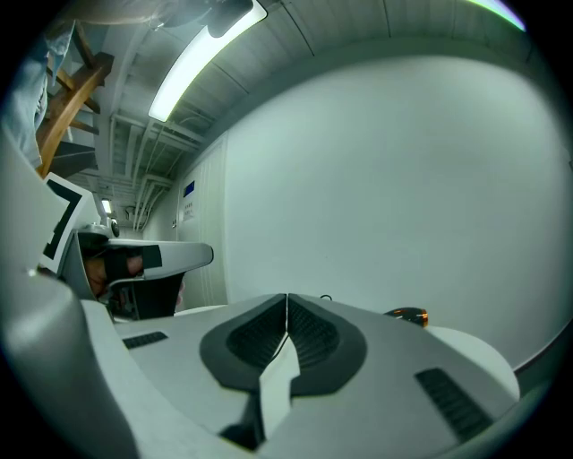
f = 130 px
What's the depth of the spot at (237,232) in this frame? Report lengths in metres. A rough figure will do.
0.72

For this image, determine the depth of the spot at (372,143). Report lengths in metres. A rough figure will do.
0.46

Please tell me the depth of the spot at (232,194) as seen from the camera. Report lengths in metres. A rough figure will do.
0.76

Distance from the spot at (278,189) to the spot at (224,111)? Report lengths in metres. A rough figure will do.
1.09

Kindly provide the distance between the spot at (221,248) and the spot at (372,143). Report lengths in metres. A rough figure will do.
0.95

